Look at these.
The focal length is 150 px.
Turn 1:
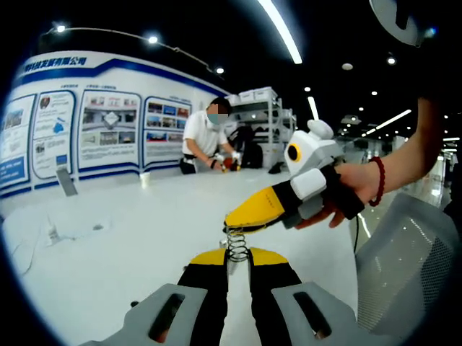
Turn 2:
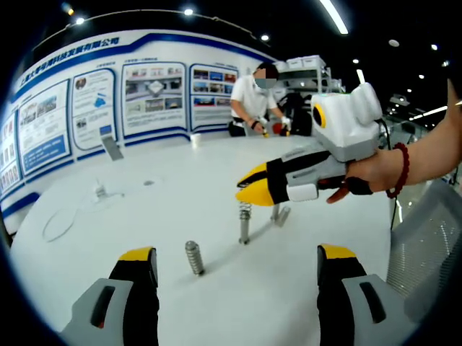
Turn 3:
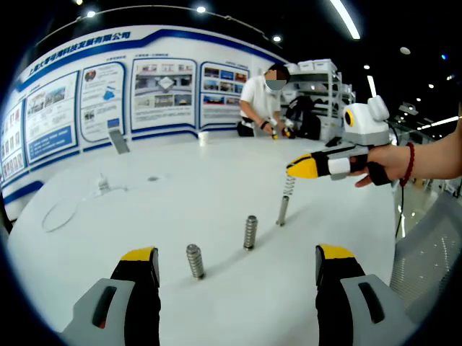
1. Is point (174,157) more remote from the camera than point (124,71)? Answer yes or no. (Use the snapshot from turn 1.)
Yes.
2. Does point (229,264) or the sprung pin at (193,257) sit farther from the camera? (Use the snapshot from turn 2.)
Point (229,264).
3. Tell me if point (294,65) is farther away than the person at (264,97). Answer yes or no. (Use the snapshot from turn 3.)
Yes.
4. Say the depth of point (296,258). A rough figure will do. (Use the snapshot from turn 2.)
Around 0.2 meters.
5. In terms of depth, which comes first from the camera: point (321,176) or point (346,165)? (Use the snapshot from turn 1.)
Point (321,176).
